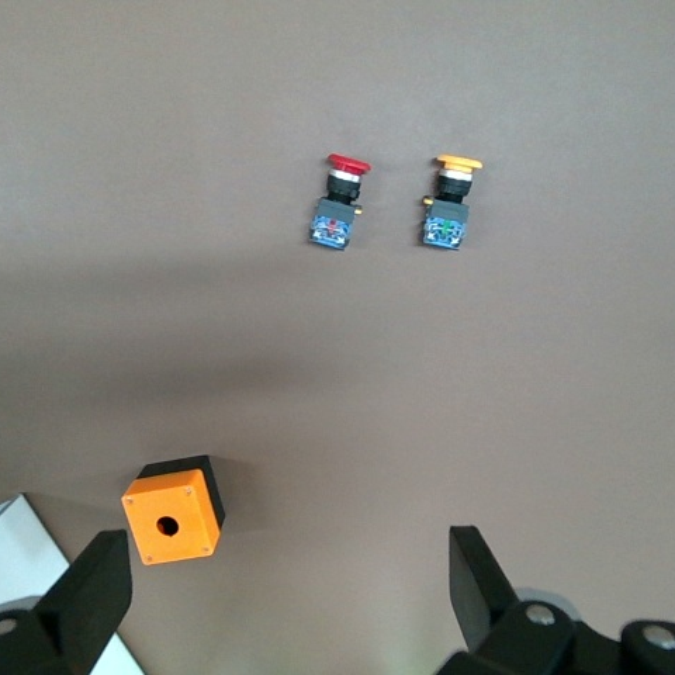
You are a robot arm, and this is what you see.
- Work out how far the gripper fingertips are from the red button.
- 36.1 centimeters.
- How much does the wrist need to advance for the fingertips to be even with the orange cube?
- 33.7 centimeters.
- Which way, and how far, should the hand shift sideways to be centered on the orange cube?
- Left by 13.3 centimeters.
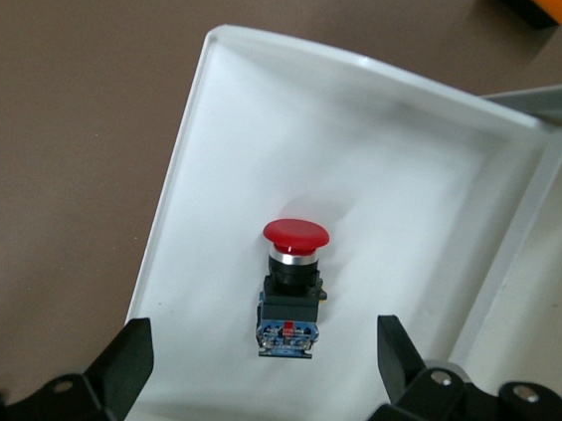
- Work out how far the gripper fingertips are from the button at <292, 287>.
- 5.7 centimeters.
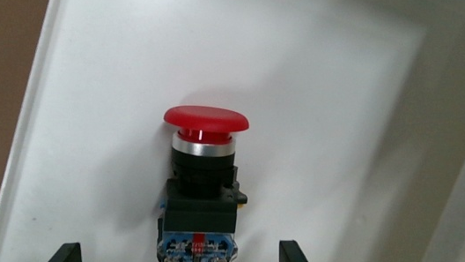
- Work out how far the gripper fingertips are from the button at <198, 190>.
- 3.5 centimeters.
